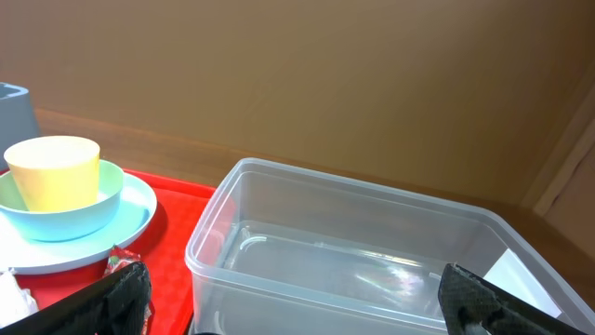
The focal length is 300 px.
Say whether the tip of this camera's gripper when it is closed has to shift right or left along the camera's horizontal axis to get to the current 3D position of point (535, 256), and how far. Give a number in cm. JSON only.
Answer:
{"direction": "right", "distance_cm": 23.6}

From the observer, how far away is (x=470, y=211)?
1.158 ft

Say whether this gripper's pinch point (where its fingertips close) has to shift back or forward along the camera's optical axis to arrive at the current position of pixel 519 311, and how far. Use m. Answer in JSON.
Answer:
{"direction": "back", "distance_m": 0.031}

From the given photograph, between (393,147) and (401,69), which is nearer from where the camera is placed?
(401,69)

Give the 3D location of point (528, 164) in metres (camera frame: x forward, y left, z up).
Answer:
(0.610, -0.477, 0.004)

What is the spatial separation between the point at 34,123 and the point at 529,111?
0.828 meters

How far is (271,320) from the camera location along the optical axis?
0.211 m

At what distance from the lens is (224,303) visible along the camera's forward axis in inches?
8.21

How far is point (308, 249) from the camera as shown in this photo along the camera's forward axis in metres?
0.381

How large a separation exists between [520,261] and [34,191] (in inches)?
19.05

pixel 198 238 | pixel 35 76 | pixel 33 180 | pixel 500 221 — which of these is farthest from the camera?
pixel 35 76

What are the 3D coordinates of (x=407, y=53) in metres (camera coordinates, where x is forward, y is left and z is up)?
(0.531, -0.200, 0.200)

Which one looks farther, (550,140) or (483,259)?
(550,140)

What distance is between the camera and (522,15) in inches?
19.51

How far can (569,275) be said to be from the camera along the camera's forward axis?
1.507 ft

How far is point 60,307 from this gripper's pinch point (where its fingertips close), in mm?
59

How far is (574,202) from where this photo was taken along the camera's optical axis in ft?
1.887

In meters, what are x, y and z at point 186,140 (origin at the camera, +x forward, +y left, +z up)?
(0.610, 0.219, 0.053)

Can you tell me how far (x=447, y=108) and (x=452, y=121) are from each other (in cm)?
2.9

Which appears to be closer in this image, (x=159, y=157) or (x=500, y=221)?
(x=500, y=221)

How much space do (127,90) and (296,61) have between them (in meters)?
0.334

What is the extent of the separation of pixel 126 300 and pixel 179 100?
56.5 centimetres

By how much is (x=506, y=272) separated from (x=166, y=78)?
1.976ft

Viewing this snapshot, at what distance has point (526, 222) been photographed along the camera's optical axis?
59.0 centimetres

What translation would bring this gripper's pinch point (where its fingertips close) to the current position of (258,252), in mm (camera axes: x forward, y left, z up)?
(266, 43, -68)

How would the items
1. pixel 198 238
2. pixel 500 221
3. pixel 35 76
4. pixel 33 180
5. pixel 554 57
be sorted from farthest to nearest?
pixel 35 76, pixel 554 57, pixel 500 221, pixel 33 180, pixel 198 238

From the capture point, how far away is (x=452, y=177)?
0.632 metres
